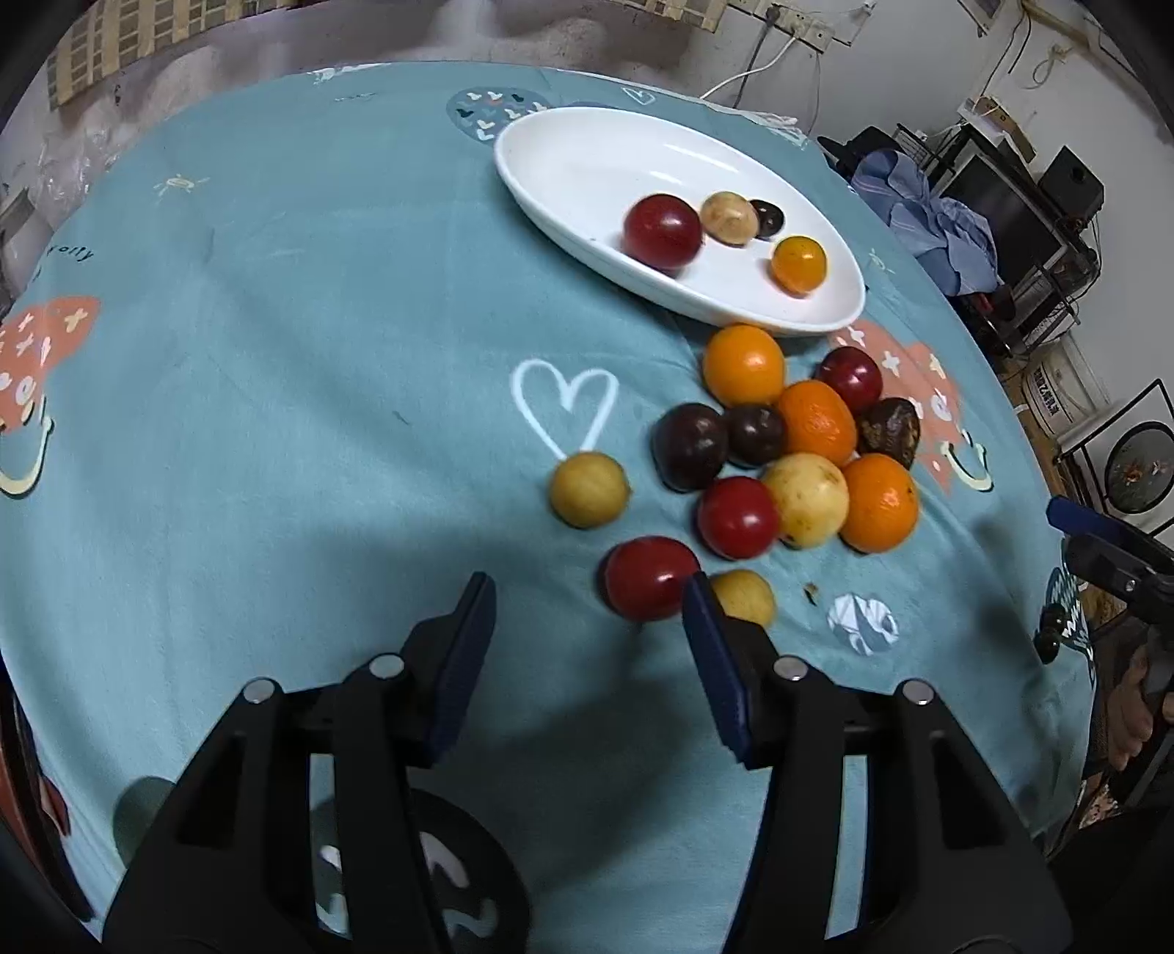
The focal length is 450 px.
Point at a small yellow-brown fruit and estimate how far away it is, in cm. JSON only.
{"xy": [588, 485], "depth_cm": 14.1}
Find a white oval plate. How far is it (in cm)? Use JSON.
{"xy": [577, 166], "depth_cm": 25.9}
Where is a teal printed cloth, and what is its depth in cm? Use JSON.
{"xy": [320, 392], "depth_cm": 14.8}
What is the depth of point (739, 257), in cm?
25.8
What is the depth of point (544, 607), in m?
0.14
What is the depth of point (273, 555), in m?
0.12
